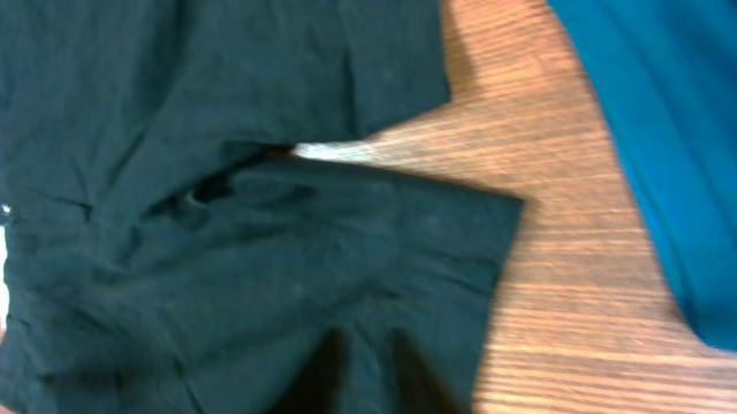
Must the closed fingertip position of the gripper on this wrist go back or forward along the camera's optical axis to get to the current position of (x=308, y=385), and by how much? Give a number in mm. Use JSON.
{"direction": "back", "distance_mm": 33}

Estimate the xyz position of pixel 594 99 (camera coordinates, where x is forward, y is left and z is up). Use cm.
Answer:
(15.6, -9.7, 4.5)

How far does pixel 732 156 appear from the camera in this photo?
0.132 meters

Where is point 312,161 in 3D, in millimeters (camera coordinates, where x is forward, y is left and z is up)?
(217, 30, 26)

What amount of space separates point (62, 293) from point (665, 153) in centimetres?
41.1

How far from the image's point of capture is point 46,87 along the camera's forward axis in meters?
0.305

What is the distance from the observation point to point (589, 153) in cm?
15.8

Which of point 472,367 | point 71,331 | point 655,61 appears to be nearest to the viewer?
point 655,61

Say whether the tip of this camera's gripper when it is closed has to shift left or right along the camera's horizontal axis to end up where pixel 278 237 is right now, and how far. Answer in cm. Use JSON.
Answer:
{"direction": "left", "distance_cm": 5.3}

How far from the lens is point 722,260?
13.6 centimetres

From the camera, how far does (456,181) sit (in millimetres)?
184

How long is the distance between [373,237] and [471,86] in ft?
0.297

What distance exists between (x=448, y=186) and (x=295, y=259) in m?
0.101

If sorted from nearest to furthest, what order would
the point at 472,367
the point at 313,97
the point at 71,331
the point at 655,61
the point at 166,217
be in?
the point at 655,61
the point at 472,367
the point at 313,97
the point at 166,217
the point at 71,331

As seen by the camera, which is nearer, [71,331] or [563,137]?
[563,137]

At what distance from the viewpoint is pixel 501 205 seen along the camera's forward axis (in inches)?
6.78

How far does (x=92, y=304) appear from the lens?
11.58 inches

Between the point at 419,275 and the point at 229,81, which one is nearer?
the point at 419,275

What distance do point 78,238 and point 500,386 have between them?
0.321 metres

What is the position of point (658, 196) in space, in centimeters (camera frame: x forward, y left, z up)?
(14.5, -11.5, 0.4)

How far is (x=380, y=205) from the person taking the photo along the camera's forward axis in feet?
0.647

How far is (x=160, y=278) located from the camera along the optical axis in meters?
0.266

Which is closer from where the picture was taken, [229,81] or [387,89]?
[387,89]

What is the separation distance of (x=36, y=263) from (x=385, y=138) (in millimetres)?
325

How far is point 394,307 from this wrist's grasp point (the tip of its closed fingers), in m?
0.109

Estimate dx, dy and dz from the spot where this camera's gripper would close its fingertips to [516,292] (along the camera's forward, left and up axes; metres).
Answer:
(0.080, -0.071, -0.006)

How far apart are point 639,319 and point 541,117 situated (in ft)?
0.310
